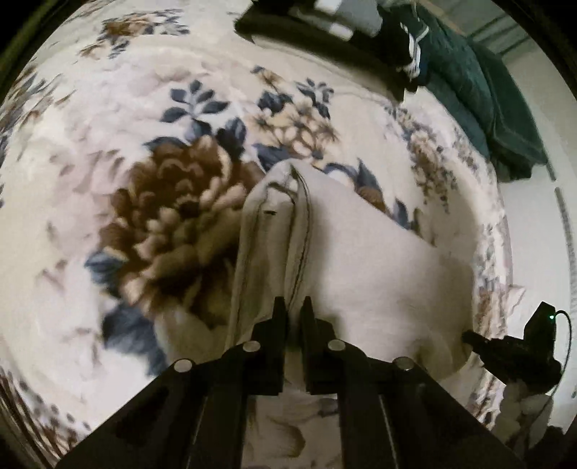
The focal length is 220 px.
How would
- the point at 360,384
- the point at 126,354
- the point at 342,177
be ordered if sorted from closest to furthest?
the point at 360,384, the point at 126,354, the point at 342,177

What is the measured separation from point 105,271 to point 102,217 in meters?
0.04

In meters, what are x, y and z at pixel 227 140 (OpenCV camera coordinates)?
(-0.054, -0.092, 0.176)

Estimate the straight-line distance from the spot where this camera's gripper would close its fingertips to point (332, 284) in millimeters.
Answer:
36

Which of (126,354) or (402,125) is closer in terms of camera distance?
(126,354)

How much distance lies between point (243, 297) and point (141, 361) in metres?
0.09

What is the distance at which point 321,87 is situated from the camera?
9.60 inches

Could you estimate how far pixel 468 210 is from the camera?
1.144ft

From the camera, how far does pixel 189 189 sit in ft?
0.51

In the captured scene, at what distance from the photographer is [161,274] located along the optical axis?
0.448ft

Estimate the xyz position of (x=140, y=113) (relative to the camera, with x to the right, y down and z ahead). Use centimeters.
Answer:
(-13.8, -12.2, 14.5)

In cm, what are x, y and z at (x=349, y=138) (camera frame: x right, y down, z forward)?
(7.4, -12.9, 24.0)

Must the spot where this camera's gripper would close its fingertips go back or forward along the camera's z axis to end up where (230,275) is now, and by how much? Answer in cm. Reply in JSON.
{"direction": "forward", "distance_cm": 2.7}

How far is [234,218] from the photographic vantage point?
0.17 m

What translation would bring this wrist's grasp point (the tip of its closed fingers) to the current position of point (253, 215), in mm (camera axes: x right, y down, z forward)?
(-24, -55, 23)

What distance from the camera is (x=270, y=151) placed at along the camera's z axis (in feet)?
0.63

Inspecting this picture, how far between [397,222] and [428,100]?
17.23 inches

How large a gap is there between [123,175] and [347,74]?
13.64 inches

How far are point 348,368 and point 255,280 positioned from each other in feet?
0.31

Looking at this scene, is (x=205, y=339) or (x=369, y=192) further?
(x=369, y=192)

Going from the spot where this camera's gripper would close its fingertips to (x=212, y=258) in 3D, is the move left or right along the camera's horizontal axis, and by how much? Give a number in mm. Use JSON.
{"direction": "left", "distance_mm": 55}

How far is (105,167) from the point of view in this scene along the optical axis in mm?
127

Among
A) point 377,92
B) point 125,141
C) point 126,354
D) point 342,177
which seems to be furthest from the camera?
point 377,92

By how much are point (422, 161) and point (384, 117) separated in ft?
0.32

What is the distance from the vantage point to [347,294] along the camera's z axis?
155mm

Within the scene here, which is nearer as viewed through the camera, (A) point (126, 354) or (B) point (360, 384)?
(B) point (360, 384)

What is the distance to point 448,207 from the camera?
0.31m
